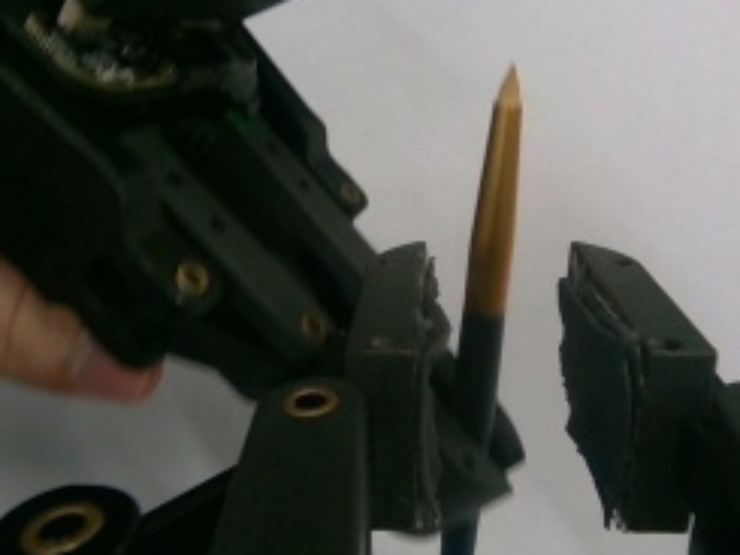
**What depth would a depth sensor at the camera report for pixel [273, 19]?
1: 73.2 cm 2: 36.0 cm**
2

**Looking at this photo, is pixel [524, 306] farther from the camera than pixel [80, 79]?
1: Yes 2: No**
1

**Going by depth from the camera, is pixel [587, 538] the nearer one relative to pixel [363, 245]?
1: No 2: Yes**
1

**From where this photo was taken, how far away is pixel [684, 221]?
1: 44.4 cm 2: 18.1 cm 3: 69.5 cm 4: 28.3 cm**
4

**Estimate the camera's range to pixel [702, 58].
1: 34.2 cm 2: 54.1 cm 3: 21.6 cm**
1

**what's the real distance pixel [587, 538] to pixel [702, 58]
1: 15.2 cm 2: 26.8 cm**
2

